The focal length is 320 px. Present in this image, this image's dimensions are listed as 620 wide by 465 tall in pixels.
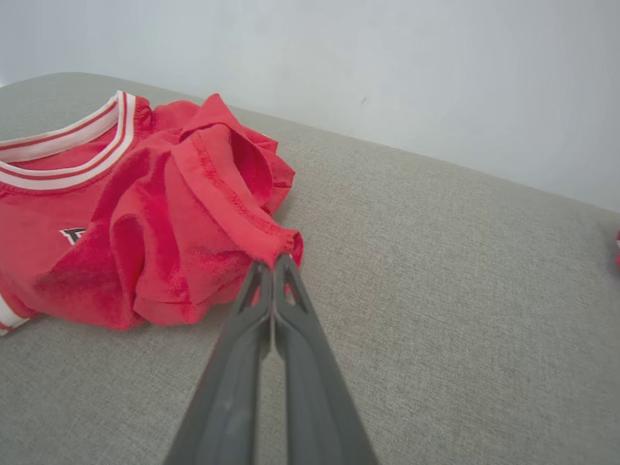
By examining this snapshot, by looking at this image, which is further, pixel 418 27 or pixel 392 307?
pixel 418 27

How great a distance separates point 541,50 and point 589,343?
39.5 cm

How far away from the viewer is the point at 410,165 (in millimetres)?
375

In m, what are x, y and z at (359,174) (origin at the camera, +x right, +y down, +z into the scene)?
(0.050, -0.059, 0.335)

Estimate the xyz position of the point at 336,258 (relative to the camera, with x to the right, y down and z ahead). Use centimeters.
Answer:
(2.0, 2.0, 23.8)

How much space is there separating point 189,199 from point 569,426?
0.770 feet

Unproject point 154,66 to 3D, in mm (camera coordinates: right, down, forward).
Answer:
(-328, -350, 659)

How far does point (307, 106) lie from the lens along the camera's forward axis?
589 millimetres

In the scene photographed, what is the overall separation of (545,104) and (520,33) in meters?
0.100

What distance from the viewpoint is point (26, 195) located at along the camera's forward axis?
0.792 feet

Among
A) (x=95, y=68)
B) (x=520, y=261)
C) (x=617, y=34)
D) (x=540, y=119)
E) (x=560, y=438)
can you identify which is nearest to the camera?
(x=560, y=438)

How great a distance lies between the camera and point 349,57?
0.522 metres

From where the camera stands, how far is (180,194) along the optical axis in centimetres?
13.8

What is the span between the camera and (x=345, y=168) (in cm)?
34.3

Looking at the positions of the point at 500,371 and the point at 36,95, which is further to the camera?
the point at 36,95

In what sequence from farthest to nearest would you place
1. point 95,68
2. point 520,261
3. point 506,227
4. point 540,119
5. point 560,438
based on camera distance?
point 95,68 → point 540,119 → point 506,227 → point 520,261 → point 560,438

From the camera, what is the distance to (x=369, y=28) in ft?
1.608

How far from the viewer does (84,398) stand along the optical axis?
0.504 ft

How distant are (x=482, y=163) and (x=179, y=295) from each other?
1.726 ft

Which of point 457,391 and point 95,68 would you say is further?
point 95,68

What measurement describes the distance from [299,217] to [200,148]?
5.11 inches

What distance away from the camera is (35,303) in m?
0.165

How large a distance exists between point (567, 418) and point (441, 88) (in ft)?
1.500
